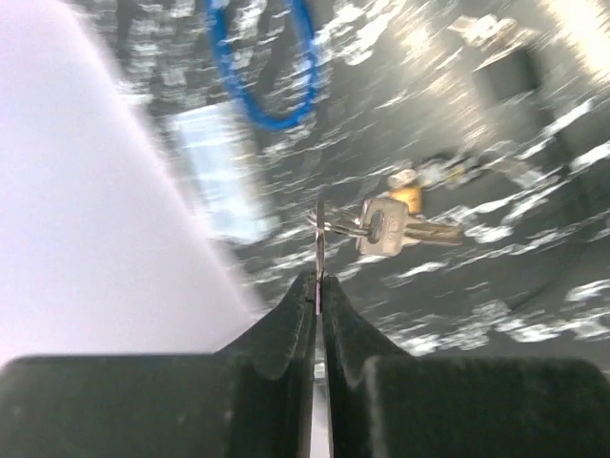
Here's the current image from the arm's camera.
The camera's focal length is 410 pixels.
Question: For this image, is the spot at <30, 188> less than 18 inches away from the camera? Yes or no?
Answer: No

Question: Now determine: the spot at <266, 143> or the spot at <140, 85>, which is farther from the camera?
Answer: I'd go with the spot at <140, 85>.

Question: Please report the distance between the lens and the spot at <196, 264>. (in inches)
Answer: I'd say 31.2 inches.

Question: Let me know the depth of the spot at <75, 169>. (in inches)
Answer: Roughly 29.6 inches.

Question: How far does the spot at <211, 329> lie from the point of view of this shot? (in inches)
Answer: Maybe 30.0 inches.

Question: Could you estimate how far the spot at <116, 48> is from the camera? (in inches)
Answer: It's 30.9 inches away.

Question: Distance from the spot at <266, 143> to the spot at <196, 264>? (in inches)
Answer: The distance is about 12.8 inches.

